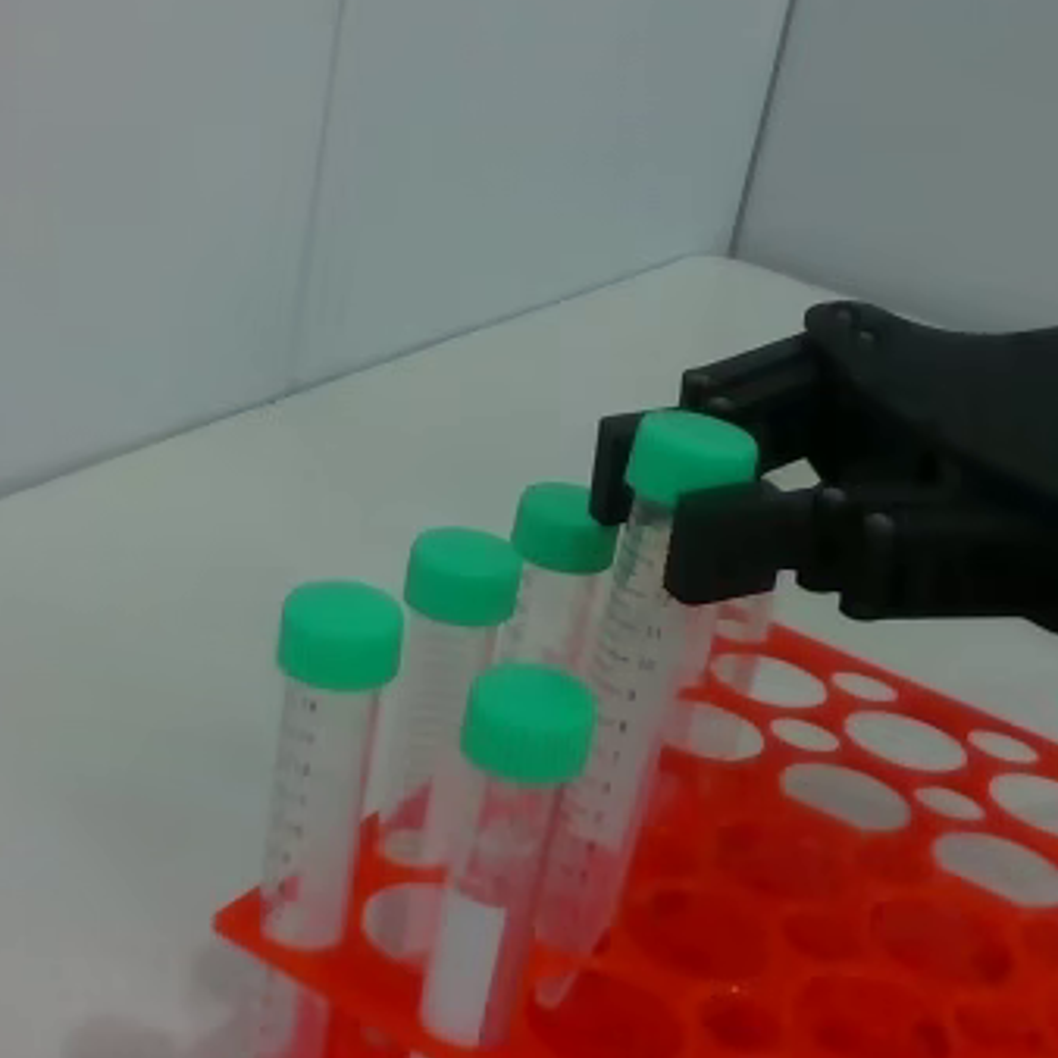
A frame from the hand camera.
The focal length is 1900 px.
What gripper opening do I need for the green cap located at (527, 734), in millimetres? About 19 millimetres.
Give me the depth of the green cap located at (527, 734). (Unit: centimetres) Its depth is about 29.2 centimetres.
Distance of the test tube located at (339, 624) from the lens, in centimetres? It's 30.7 centimetres away.
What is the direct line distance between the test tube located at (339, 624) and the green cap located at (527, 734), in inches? Somewhere around 1.5 inches.
